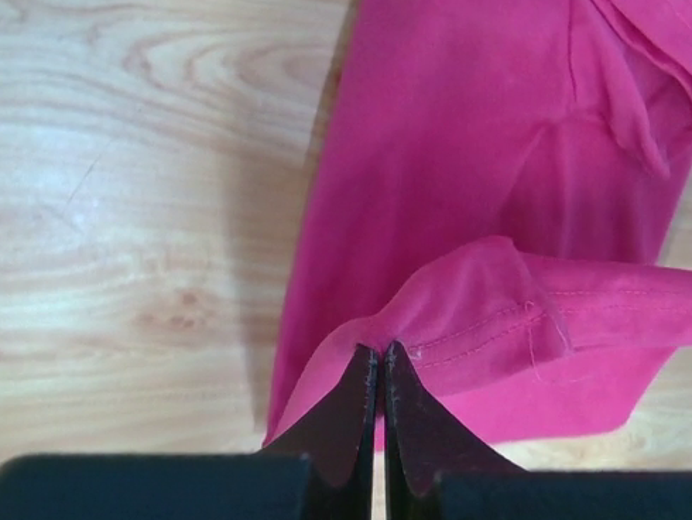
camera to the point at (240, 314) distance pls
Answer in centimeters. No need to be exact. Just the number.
25
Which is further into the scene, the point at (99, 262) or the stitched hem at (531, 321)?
point at (99, 262)
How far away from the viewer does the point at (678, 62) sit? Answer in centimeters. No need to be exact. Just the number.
22
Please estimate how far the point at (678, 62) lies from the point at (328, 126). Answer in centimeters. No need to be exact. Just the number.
15
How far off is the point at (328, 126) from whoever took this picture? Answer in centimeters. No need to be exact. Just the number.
22
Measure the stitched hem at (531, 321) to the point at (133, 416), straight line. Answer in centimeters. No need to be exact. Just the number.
18
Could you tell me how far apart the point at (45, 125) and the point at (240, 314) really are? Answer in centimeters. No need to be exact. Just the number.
10
